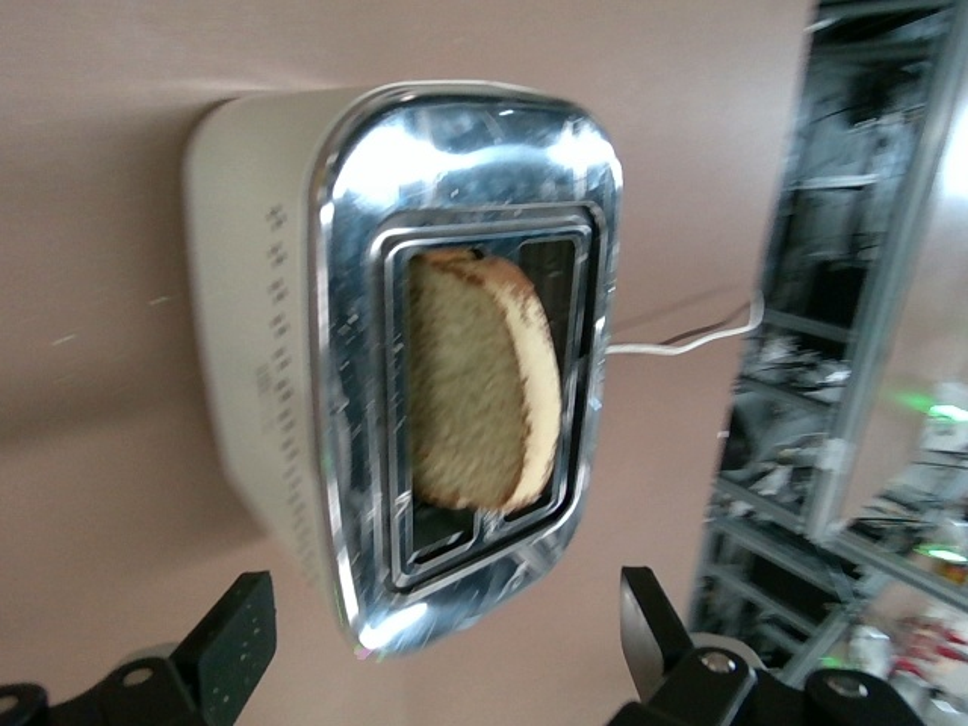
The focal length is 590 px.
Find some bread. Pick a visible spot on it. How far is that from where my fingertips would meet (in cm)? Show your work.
Where the fingertips would meet: pixel (449, 578), depth: about 16.4 cm
Bread: pixel (481, 369), depth: about 21.2 cm
Ahead = object depth - fingertip depth = 21.2 - 16.4 = 4.8 cm
Right of the fingertips: about 0.9 cm
Down from the fingertips: about -5.8 cm
Distance = sqrt(ahead^2 + right^2 + down^2) = sqrt(4.8^2 + 0.9^2 + (-5.8)^2) = 7.6 cm
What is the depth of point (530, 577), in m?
0.313
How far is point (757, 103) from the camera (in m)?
0.629
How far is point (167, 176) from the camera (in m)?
0.300
